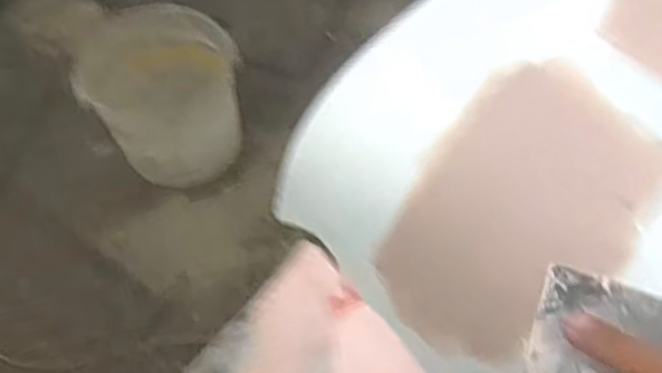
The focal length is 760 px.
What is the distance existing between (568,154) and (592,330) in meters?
0.35

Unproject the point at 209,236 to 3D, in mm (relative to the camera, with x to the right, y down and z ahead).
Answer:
(-264, 111, 1772)

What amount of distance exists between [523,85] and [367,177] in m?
0.21

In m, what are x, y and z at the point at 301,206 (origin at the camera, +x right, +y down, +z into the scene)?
(-0.028, 0.021, 0.853)

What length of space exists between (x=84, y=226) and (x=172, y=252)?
0.712 ft

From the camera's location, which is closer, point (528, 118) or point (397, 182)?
point (528, 118)

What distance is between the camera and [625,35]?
0.67m

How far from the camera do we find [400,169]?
788 millimetres

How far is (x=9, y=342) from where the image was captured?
1.69 meters

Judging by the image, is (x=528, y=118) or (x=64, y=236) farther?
(x=64, y=236)

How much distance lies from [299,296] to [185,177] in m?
1.42

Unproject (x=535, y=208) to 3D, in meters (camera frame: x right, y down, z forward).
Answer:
(0.185, 0.020, 0.669)

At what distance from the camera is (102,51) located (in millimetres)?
1770

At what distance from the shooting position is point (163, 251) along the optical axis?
1.77 meters

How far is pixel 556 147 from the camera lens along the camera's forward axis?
652mm

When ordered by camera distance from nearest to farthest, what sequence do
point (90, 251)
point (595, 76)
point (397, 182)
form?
point (595, 76), point (397, 182), point (90, 251)

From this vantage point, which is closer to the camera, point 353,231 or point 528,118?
point 528,118

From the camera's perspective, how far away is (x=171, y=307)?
170.8 cm

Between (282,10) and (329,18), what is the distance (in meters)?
0.17

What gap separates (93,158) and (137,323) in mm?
436

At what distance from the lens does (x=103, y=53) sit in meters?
1.77

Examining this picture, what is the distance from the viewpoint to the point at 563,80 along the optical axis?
0.65m

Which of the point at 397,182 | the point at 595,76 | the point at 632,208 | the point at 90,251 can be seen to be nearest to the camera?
the point at 632,208
